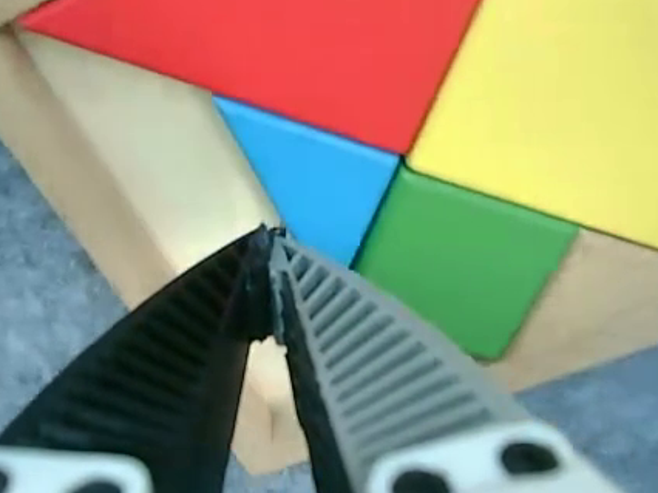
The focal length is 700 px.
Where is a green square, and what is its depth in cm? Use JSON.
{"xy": [465, 258], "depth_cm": 13.0}
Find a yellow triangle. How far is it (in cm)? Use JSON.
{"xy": [589, 116], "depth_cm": 11.6}
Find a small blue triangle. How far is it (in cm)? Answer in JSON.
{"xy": [311, 181], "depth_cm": 12.4}
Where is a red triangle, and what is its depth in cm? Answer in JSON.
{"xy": [342, 8], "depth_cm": 11.0}
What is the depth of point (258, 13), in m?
0.11
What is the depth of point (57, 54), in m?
0.12
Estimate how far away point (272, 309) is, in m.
0.12
